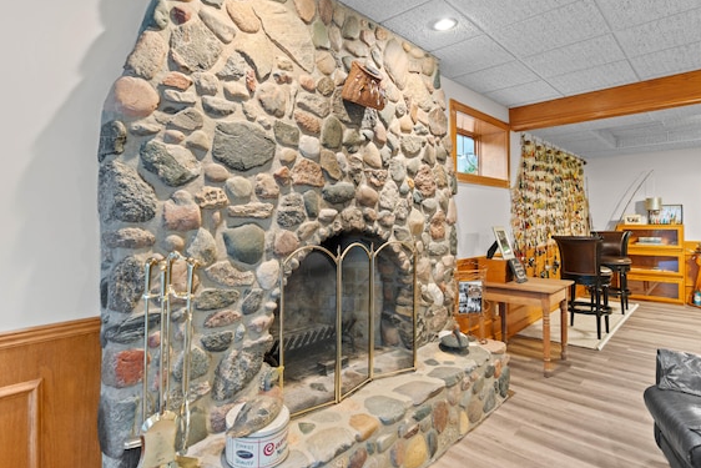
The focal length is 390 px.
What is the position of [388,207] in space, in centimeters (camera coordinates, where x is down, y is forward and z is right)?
(-16, 237, 23)

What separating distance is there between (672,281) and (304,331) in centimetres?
626

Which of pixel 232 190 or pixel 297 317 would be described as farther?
pixel 297 317

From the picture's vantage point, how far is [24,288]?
1.23 meters

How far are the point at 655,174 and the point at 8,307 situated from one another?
8.17 metres

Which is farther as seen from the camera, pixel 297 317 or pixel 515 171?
pixel 515 171

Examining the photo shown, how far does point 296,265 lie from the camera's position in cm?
183

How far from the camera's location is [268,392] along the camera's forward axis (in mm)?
1615

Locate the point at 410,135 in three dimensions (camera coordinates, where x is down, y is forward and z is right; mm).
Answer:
(-650, 2575, 395)

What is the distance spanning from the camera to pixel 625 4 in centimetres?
223

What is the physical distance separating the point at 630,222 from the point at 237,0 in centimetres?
707

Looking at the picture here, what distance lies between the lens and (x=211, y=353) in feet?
5.10

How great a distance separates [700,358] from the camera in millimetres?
1887

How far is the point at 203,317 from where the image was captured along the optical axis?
1.53 meters

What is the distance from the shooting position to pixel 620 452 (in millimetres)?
2160

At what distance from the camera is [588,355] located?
146 inches

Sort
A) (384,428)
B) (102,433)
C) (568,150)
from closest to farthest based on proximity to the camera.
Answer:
(102,433), (384,428), (568,150)

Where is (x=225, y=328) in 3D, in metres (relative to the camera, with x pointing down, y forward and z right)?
(0.40, 1.59, -0.53)

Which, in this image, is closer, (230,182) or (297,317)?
(230,182)

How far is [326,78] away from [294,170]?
0.55m

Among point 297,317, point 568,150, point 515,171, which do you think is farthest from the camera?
point 568,150

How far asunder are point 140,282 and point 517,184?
4.12 m

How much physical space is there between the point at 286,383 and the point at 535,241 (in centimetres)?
398
